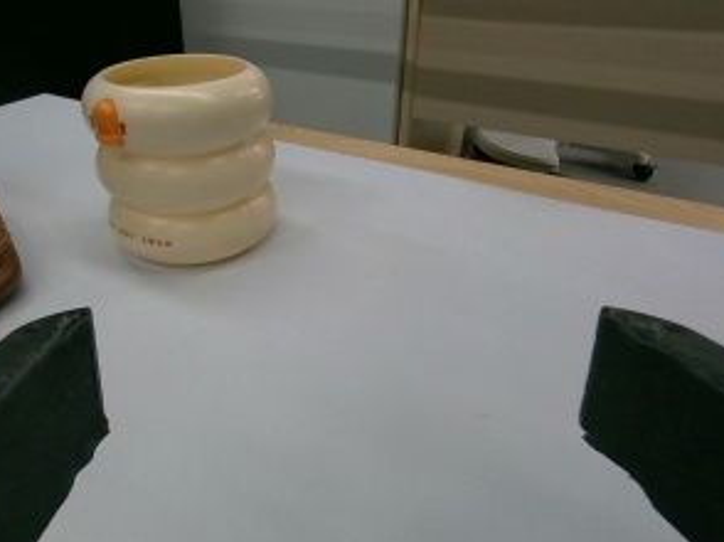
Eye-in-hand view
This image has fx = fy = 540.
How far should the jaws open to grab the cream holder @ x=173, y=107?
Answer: 3.8 inches.
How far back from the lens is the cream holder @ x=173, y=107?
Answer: 10.2 inches.
